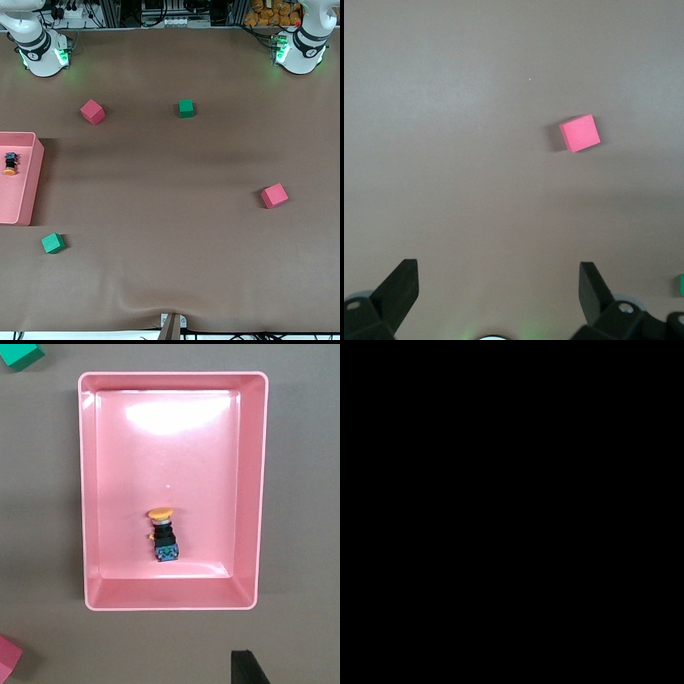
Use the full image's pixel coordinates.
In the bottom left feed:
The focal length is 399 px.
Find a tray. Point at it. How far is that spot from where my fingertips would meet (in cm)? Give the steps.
Where the fingertips would meet: at (114, 657), depth ≈ 16.4 cm
Tray: at (88, 491), depth ≈ 57.4 cm
Ahead = object depth - fingertip depth = 57.4 - 16.4 = 41.0 cm
Right of the fingertips ≈ -6.4 cm
Down from the fingertips ≈ -9.1 cm
Total distance = √(ahead² + right² + down²) = √(41.0² + (-6.4)² + (-9.1)²) = 42.5 cm
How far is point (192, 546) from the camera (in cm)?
64.5
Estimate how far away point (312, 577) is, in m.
0.653
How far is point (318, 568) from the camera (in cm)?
65.0
